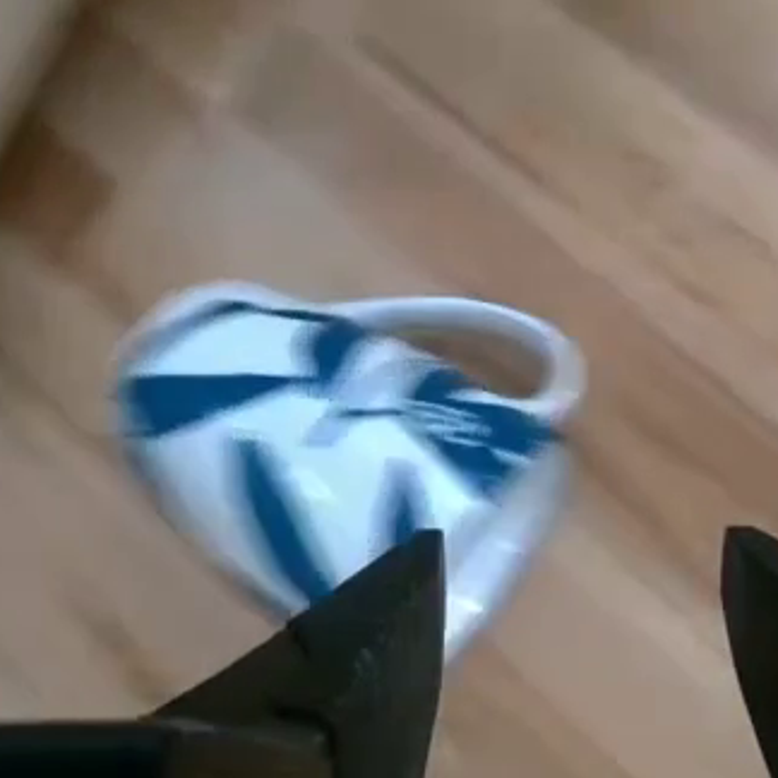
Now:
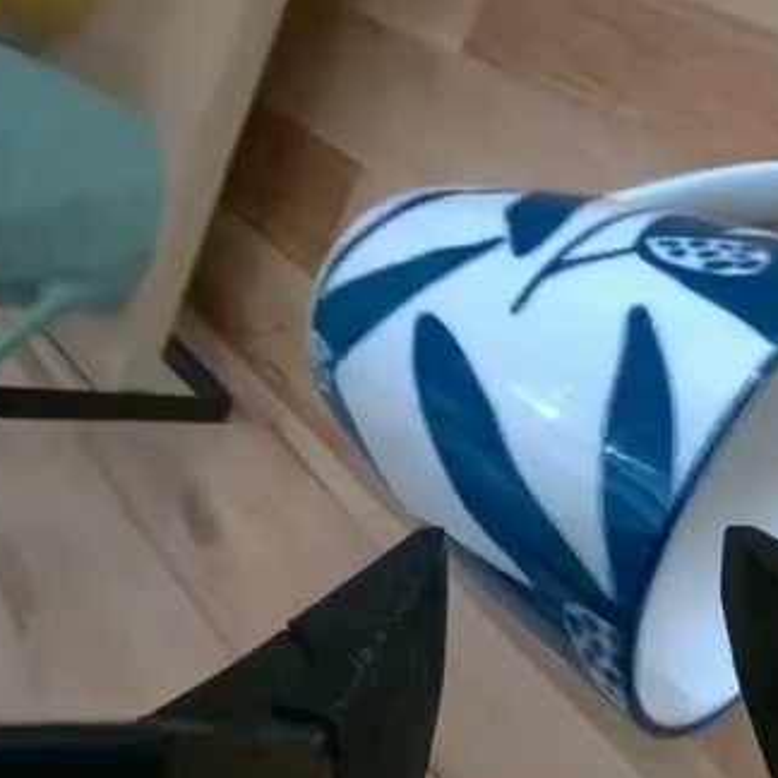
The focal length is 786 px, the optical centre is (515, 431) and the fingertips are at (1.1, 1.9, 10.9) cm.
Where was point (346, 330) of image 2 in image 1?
[165, 413]
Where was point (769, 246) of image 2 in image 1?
[488, 416]
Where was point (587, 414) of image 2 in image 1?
[361, 530]
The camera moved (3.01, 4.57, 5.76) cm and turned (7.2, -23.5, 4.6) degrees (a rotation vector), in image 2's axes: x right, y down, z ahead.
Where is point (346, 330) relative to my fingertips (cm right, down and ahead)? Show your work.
Match in image 1: (165, 413)
Lens distortion: small
Without the rotation = (165, 413) rotated by (-7.2, 23.5, -4.6) degrees = (511, 524)
Disparity in y = 524 - 330 = 194 px
Pixels from centre = 524 - 431 = 93 px
Depth = (focal length * move down - pixels from centre * move ahead) / disparity = (786 * 4.57 - 93 * 5.76) / 194 = (3592.02 - 535.68) / 194 = 3056.34 / 194 = 15.8 cm
Right of the camera = (x - centre x) * depth / focal length = (346 - 515) * 15.8 / 786 = -3.4 cm
Down from the camera = (y - centre y) * depth / focal length = (330 - 431) * 15.8 / 786 = -2.0 cm
Offset = (right, down, depth) - fingertips = (-3.4, -2.0, 15.8) - (1.1, 1.9, 10.9) = (-4.5, -3.9, 4.9) cm
Would closing now pinch that exact spot? no
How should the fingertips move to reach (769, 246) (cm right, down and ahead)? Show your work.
Match in image 1: (488, 416)
Lens distortion: small
Without the rotation = (488, 416) rotated by (-7.2, 23.5, -4.6) degrees = (829, 508)
Disparity in y = 508 - 246 = 262 px
Pixels from centre = 508 - 431 = 77 px
Depth = (focal length * move down - pixels from centre * move ahead) / disparity = (786 * 4.57 - 77 * 5.76) / 262 = (3592.02 - 443.52) / 262 = 3148.5 / 262 = 12.0 cm
Right of the camera = (x - centre x) * depth / focal length = (769 - 515) * 12.0 / 786 = 3.9 cm
Down from the camera = (y - centre y) * depth / focal length = (246 - 431) * 12.0 / 786 = -2.8 cm
Offset = (right, down, depth) - fingertips = (3.9, -2.8, 12.0) - (1.1, 1.9, 10.9) = (2.8, -4.7, 1.1) cm
Would closing now pinch that exact spot? no
